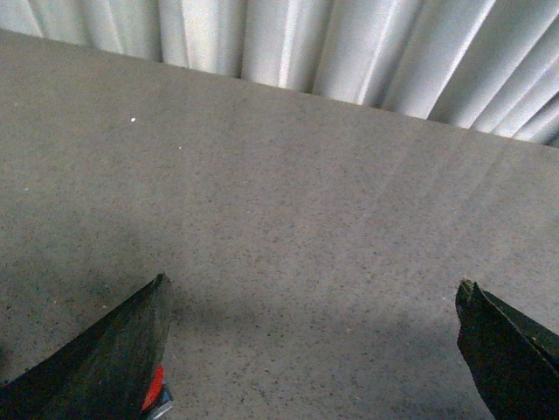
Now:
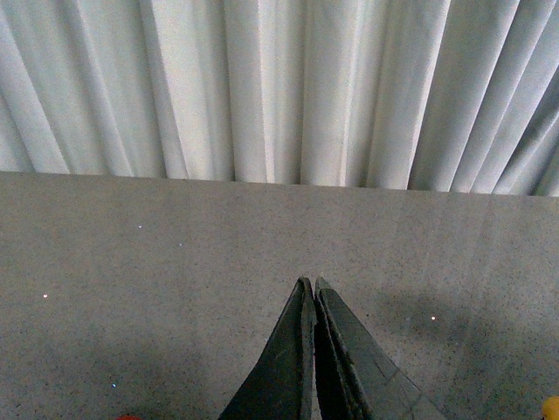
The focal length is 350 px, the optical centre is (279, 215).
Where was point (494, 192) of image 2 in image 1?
[515, 136]
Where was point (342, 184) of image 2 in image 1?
[360, 103]
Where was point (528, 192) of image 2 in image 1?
[546, 142]
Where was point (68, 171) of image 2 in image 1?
[41, 33]
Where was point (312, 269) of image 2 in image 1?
[322, 196]
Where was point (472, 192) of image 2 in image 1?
[492, 133]
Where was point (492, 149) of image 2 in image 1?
[531, 89]
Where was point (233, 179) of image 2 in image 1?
[239, 77]
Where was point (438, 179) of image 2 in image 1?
[462, 114]
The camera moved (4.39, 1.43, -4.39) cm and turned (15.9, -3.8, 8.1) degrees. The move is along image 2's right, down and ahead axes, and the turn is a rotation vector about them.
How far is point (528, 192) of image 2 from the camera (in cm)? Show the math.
Same point in image 1: (546, 142)
Lens distortion: small
With the camera's turn undone = (546, 142) rotated by (-15.9, 3.8, -8.1) degrees = (568, 200)
Shift in x = 568 − 528 = 40 px
Pixels from centre = 568 − 279 = 289 px
Depth = (focal length × move right − pixels from centre × move ahead) ÷ shift = (350 × 4.39 − 289 × (-4.39)) ÷ 40 = (1536.5 − (-1268.71)) ÷ 40 = 2805.21 ÷ 40 = 70.1 cm
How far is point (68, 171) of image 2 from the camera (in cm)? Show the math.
Same point in image 1: (41, 33)
Lens distortion: small
With the camera's turn undone = (41, 33) rotated by (-15.9, 3.8, -8.1) degrees = (77, 176)
Shift in x = 77 − 68 = 9 px, too small to triangulate
Estimated depth ≈ 72.6 cm
